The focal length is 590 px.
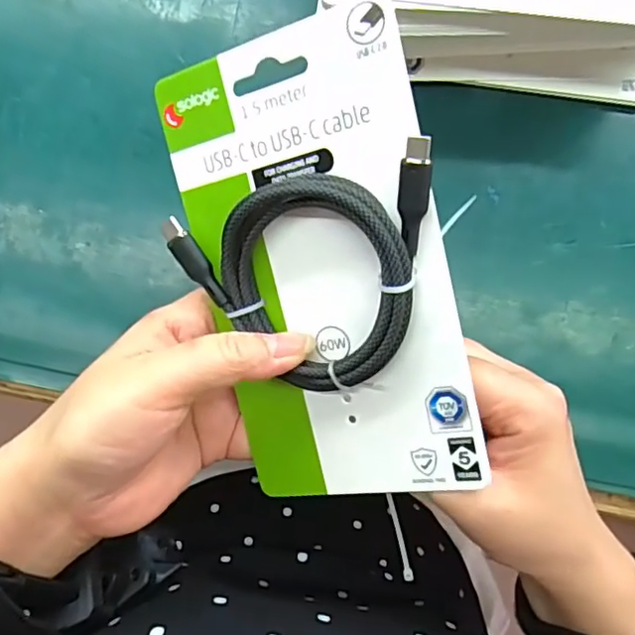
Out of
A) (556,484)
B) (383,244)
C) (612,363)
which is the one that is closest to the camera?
(383,244)

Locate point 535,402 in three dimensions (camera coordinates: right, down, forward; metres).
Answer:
(0.083, 0.032, 0.224)

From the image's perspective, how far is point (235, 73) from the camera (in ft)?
0.727

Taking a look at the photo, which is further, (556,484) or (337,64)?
(556,484)

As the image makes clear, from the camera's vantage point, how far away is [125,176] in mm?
306

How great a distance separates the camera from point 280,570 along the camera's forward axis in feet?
1.078

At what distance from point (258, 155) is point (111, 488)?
135mm

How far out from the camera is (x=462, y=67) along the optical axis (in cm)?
30.5

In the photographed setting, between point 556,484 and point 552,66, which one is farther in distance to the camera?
point 552,66

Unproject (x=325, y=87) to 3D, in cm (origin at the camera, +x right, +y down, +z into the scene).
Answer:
(0.3, -8.2, 20.9)

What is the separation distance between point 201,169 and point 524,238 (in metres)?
0.172

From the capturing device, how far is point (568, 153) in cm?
30.9

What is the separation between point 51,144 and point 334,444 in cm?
21.6

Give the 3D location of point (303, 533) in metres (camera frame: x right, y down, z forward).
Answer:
(-0.009, 0.136, 0.368)

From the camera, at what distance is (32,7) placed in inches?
12.08

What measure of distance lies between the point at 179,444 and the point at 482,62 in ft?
0.793

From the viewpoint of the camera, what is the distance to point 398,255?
203 mm

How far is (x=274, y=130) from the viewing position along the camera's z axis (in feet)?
0.725

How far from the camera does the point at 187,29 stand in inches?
12.11

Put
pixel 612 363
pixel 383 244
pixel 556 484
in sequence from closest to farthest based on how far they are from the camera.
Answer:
pixel 383 244
pixel 556 484
pixel 612 363

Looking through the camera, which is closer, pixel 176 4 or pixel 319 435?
pixel 319 435

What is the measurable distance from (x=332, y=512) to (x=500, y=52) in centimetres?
28.2

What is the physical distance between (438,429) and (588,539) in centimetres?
8.1
